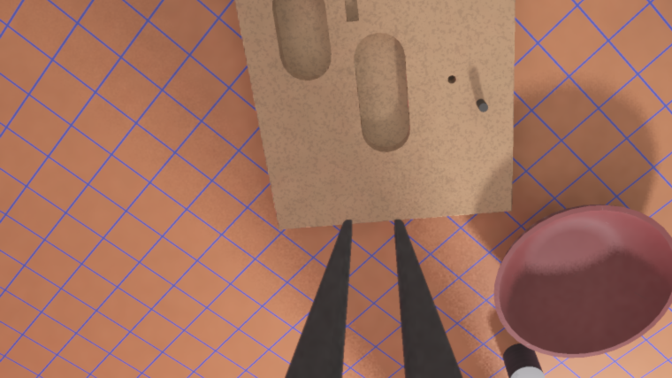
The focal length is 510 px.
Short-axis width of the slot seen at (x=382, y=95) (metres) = 0.026
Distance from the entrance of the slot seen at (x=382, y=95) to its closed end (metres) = 0.008
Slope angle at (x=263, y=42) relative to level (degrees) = 0
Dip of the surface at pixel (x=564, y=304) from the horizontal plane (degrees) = 31
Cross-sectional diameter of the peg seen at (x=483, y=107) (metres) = 0.005
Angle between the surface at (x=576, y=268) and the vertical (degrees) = 90
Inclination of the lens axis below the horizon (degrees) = 64
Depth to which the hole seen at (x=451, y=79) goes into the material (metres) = 0.007
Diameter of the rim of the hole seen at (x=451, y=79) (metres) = 0.004
